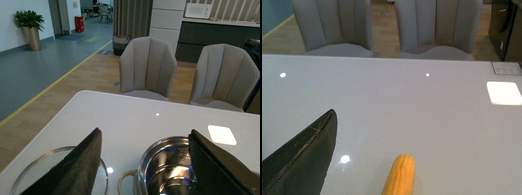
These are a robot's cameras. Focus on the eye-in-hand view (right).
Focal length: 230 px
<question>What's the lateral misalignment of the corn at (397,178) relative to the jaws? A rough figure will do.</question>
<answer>For the corn at (397,178): 3 centimetres to the left.</answer>
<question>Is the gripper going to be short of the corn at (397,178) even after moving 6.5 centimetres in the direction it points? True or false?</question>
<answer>True.</answer>
